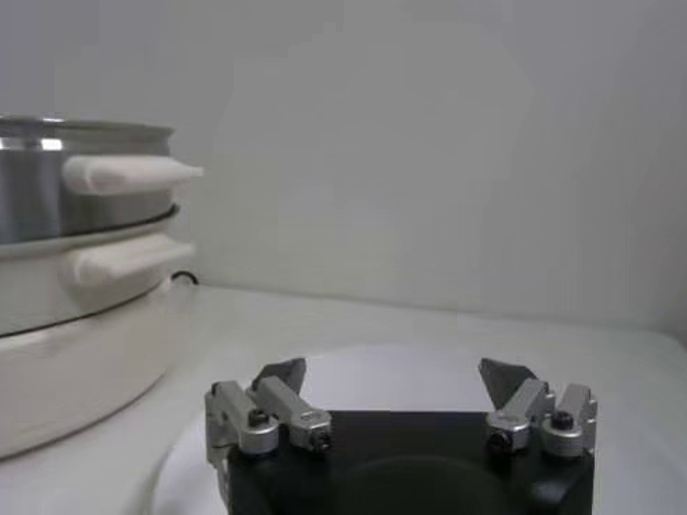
delta depth the spot at <30, 104> vs the spot at <588, 149>? Tell me briefly.
21.5 cm farther.
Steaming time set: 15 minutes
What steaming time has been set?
The steaming time is set to 15 minutes.
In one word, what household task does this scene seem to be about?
Cooking
Would you say the spot at <53, 406> lies more than 19 cm from where the camera is? Answer yes or no.
yes
How far back from the lens is the spot at <357, 381>? Tell me briefly.
39.4 cm, roughly.
In this picture, how far from the camera is the steamer seen at <17, 175>? Tell me briefly.
Roughly 27.7 cm from the viewpoint.
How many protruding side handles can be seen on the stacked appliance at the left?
Two protruding handles can be seen.
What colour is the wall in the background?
The wall is a pale grey or off-white.
